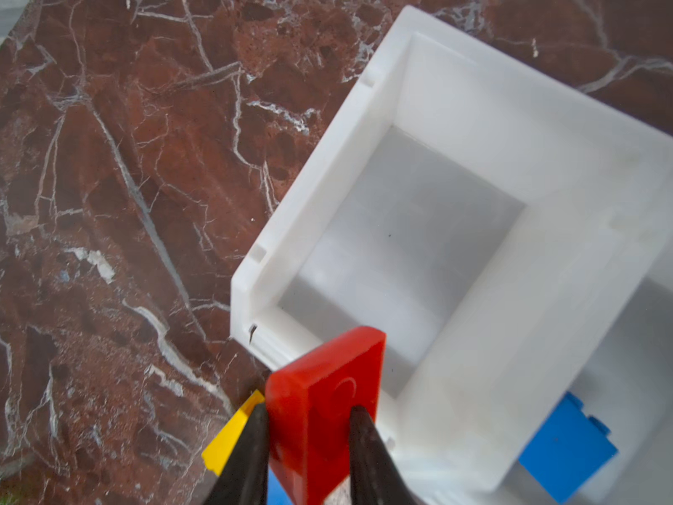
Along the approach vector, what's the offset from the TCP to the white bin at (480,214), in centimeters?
11.4 cm along the approach axis.

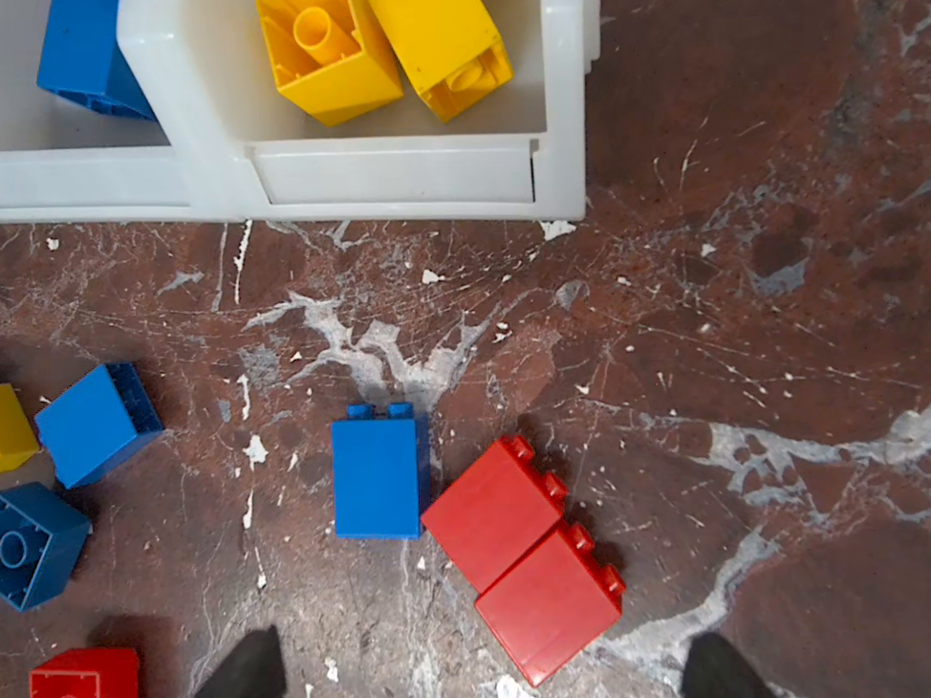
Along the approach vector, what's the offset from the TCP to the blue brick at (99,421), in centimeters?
14.1 cm along the approach axis.

